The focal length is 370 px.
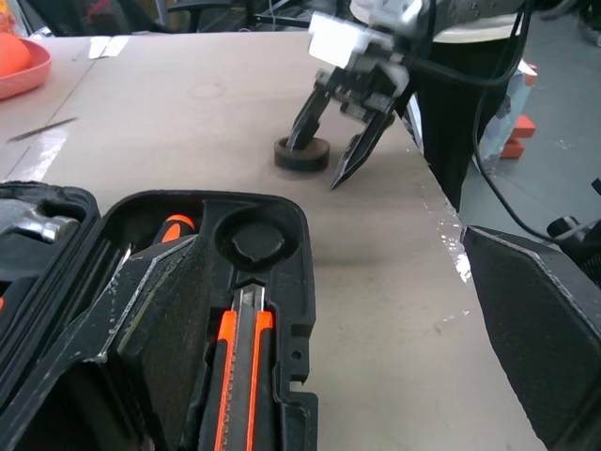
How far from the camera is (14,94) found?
0.40 metres

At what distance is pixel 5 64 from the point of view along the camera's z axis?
0.39 metres

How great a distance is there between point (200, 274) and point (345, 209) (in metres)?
0.21

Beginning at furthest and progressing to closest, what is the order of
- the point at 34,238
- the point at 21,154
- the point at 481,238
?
the point at 21,154, the point at 34,238, the point at 481,238

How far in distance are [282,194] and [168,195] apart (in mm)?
88

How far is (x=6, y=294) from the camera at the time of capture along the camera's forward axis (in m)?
0.19

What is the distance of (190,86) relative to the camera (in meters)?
0.43

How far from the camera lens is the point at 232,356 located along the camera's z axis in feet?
0.60

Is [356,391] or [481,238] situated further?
[356,391]

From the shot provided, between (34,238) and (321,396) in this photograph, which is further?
(34,238)

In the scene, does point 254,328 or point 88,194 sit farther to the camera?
point 88,194

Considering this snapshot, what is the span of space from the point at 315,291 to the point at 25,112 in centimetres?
37.6

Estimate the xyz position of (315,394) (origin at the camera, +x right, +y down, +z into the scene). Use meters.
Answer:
(0.006, 0.079, 0.173)

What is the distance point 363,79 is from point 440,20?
0.07m

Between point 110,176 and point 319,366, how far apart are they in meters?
0.23

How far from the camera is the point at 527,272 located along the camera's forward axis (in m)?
0.07

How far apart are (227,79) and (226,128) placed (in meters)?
0.12

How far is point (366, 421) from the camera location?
17.9 centimetres

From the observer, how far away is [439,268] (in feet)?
0.82

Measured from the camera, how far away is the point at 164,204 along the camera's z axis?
0.842 feet

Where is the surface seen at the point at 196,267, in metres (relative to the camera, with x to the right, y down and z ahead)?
(-0.024, 0.009, 0.084)

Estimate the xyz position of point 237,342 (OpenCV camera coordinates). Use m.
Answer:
(-0.033, 0.059, 0.189)

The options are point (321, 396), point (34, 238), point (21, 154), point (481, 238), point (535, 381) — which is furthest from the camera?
point (21, 154)
